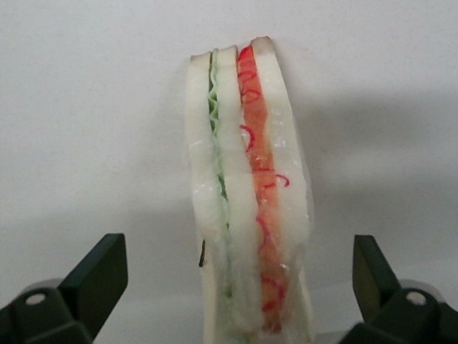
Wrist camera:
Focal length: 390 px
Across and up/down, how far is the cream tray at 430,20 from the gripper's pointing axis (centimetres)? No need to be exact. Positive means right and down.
(10, -10)

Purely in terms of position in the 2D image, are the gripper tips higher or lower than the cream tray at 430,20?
lower

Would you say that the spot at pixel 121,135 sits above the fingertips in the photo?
yes

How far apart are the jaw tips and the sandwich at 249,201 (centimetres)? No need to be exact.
2

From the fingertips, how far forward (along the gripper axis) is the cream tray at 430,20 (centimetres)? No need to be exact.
7

